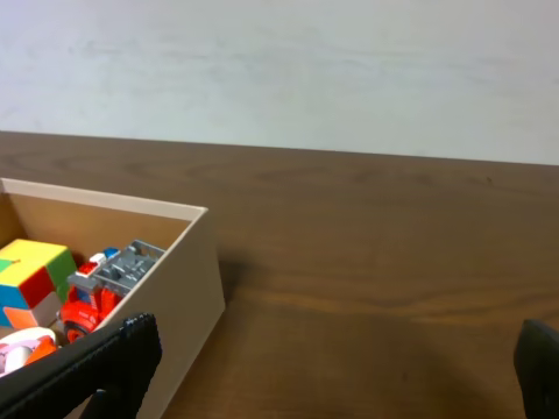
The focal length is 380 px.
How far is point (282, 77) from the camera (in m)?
0.55
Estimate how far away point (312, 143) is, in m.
0.60
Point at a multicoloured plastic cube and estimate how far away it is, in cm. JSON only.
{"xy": [15, 285], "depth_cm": 26.9}
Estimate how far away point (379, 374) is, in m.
0.28
